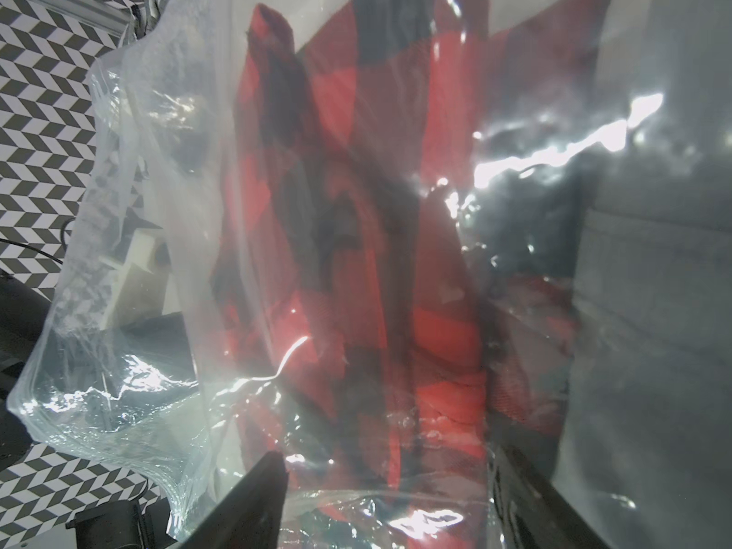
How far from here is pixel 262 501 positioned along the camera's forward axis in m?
0.075

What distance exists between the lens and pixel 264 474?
0.255 feet

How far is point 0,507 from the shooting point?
513 millimetres

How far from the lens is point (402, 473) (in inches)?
5.07

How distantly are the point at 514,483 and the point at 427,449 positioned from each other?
0.165 feet

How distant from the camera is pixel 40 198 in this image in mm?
521

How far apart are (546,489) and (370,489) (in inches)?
3.33

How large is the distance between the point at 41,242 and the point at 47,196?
0.080m

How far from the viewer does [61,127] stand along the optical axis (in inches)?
20.60

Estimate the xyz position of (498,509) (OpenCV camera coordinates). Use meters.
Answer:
(0.038, 0.063, 0.090)

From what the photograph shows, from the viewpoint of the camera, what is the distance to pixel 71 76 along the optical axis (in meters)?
0.520

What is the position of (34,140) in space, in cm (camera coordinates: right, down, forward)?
(-57.8, -21.8, 50.4)

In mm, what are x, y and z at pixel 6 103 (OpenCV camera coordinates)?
(-597, -263, 477)

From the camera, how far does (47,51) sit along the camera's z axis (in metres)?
0.497

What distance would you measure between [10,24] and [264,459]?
0.791 meters

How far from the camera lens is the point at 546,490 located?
7.1 cm
